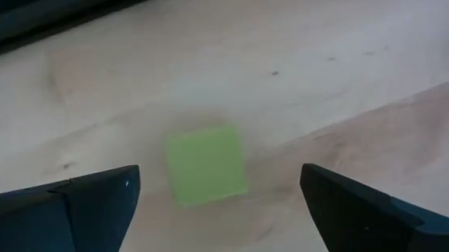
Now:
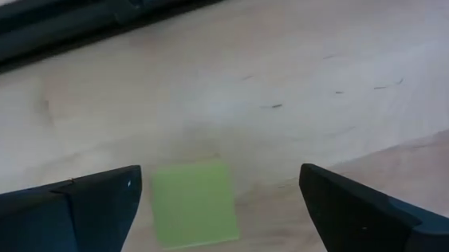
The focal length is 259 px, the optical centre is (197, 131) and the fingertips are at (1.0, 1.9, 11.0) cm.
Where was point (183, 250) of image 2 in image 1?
[195, 207]
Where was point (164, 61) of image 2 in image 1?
[166, 36]
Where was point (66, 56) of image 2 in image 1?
[71, 32]
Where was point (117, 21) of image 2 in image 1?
out of view
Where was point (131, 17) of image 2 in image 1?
out of view
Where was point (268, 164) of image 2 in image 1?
[271, 127]
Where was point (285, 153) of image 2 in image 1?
[286, 116]
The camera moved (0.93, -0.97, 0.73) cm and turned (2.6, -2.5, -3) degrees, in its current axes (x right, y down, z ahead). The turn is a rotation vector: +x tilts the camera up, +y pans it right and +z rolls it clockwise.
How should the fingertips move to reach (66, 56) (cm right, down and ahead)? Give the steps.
Same point in image 1: (71, 32)
Lens distortion: small
With the camera's turn undone = (71, 32) rotated by (-2.6, 2.5, 3) degrees = (91, 41)
Shift in x = 91 - 66 = 25 px
Pixels from centre = 91 - 197 = -106 px
Depth = (focal length * move right - pixels from centre * move ahead) / shift = (259 * 0.93 - (-106) * 0.73) / 25 = (240.87 - (-77.38)) / 25 = 318.25 / 25 = 12.7 cm
Right of the camera = (x - centre x) * depth / focal length = (66 - 197) * 12.7 / 259 = -6.4 cm
Down from the camera = (y - centre y) * depth / focal length = (56 - 131) * 12.7 / 259 = -3.7 cm
Offset = (right, down, depth) - fingertips = (-6.4, -3.7, 12.7) - (1.0, 1.9, 11.0) = (-7.4, -5.6, 1.7) cm
Is that point where the fingertips would close? no
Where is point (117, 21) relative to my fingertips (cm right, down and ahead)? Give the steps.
Same point in image 1: out of view, so can't triangulate
Depth by eye ≈ 11.7 cm
Right of the camera = (x - centre x) * depth / focal length = (117 - 197) * 11.7 / 259 = -3.6 cm
Down from the camera = (y - centre y) * depth / focal length = (21 - 131) * 11.7 / 259 = -5.0 cm
Offset = (right, down, depth) - fingertips = (-3.6, -5.0, 11.7) - (1.0, 1.9, 11.0) = (-4.6, -6.9, 0.7) cm
Is that point where the fingertips would close? no
